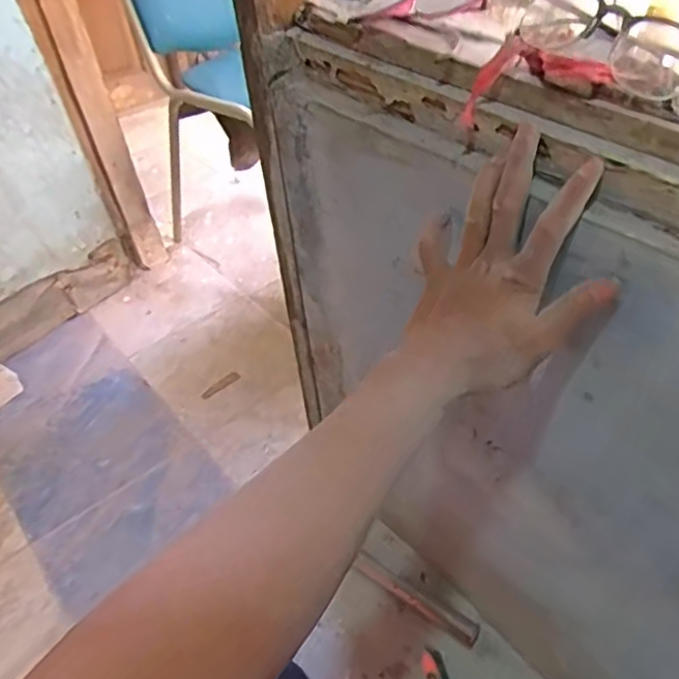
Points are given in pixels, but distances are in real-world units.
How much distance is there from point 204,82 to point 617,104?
106.9cm

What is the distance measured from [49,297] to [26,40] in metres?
0.513

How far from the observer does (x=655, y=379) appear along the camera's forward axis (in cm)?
40.4

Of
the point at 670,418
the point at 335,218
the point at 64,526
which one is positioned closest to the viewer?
the point at 670,418

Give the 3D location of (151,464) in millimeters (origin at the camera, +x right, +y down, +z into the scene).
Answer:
(-347, 231, 1172)

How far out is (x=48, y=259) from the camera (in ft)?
4.410

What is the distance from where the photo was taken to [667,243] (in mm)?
349

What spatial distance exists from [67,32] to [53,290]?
1.718ft

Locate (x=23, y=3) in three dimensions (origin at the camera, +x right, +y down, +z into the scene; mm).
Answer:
(-525, -562, 1053)

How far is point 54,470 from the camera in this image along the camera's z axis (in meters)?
1.140

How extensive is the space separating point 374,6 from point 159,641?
47.9 cm

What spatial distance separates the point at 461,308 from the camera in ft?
1.357

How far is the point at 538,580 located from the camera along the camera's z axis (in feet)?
2.208

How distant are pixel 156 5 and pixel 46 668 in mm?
1269

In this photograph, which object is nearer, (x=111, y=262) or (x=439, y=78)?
(x=439, y=78)

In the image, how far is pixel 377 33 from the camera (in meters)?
0.498

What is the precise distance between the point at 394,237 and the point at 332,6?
0.685ft

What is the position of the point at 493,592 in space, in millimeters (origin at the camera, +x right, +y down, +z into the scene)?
(189, 310, 743)

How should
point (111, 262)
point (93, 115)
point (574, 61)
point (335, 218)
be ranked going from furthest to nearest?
point (111, 262) > point (93, 115) > point (335, 218) > point (574, 61)

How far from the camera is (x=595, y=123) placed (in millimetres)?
377

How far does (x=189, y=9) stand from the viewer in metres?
1.290

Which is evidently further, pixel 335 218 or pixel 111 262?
pixel 111 262

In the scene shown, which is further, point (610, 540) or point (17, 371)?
point (17, 371)
